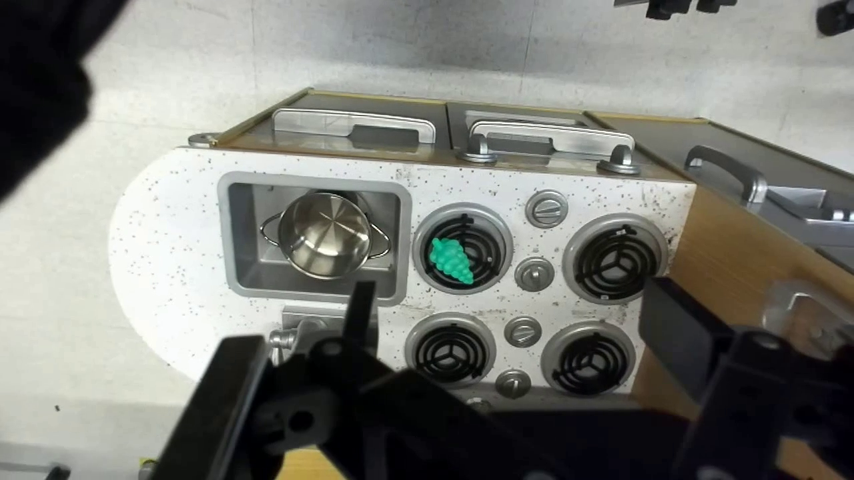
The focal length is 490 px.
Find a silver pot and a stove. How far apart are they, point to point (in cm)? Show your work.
Silver pot: at (325, 235), depth ~ 69.9 cm
Stove: at (530, 303), depth ~ 67.4 cm
Gap across the image ~ 30.3 cm
Depth gap = 69.9 - 67.4 = 2.5 cm
Straight-line distance = sqrt(gap across the image**2 + depth gap**2) = sqrt(30.3**2 + 2.5**2) = 30.4 cm
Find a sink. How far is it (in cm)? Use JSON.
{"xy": [241, 229], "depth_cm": 67.6}
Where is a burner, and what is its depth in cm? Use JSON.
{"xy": [490, 249], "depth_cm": 63.2}
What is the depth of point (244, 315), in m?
0.72
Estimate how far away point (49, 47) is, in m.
1.11
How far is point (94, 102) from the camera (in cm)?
116.4
